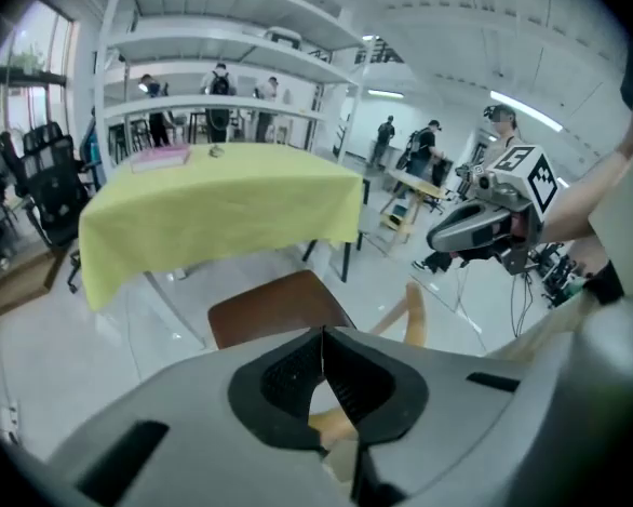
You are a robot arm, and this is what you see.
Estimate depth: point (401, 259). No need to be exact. Its depth is about 1.6 m.
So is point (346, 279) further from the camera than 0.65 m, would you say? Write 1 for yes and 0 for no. 1
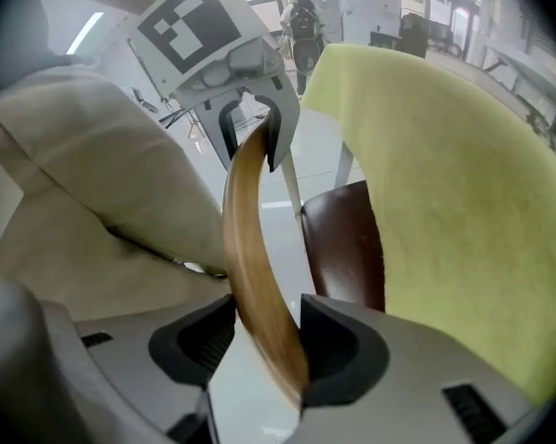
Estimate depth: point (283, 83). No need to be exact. Its depth is about 0.1 m.
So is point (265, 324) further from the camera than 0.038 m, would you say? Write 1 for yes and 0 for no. 1
